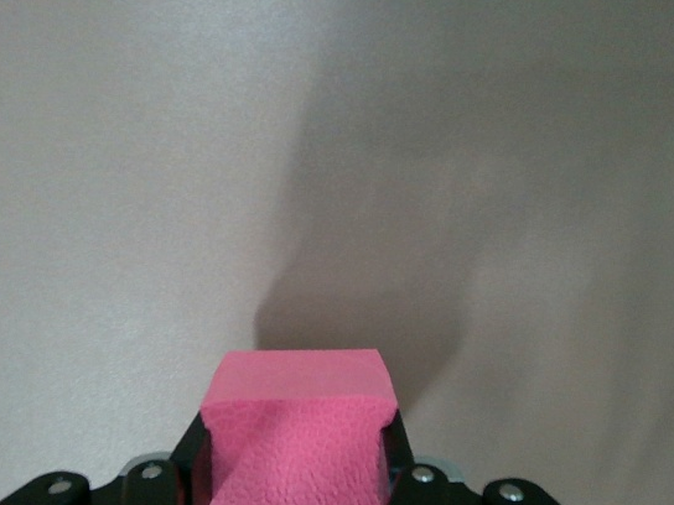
- How far is the block at x=296, y=391 from me, looking through this camera?
- I'd estimate 140 millimeters.
- Distance, the block at x=296, y=391 to the surface at x=659, y=264?
- Close to 168 millimeters.
- Estimate the distance from the camera to the surface at x=202, y=93.
- Its depth is about 189 millimeters.
- I'd like to know the distance between the surface at x=183, y=316 and the surface at x=433, y=302.
- Somewhere around 106 millimeters.
- What distance separates the surface at x=284, y=121 from the surface at x=424, y=243?
- They're about 75 millimeters apart.
- Depth estimate for the surface at x=183, y=316, please.
- About 202 millimeters.
- Check: the surface at x=433, y=302 nearer than 400 millimeters to camera?
- Yes.
